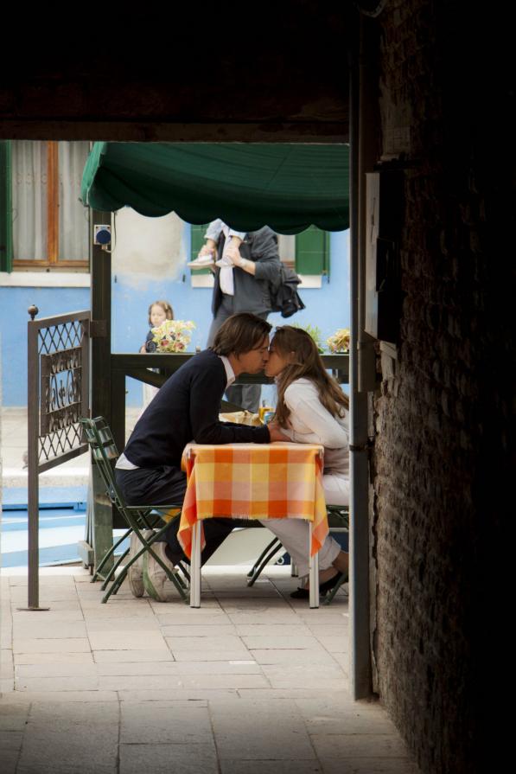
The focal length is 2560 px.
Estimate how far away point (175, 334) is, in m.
17.22
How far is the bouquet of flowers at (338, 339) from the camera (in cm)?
1768.7
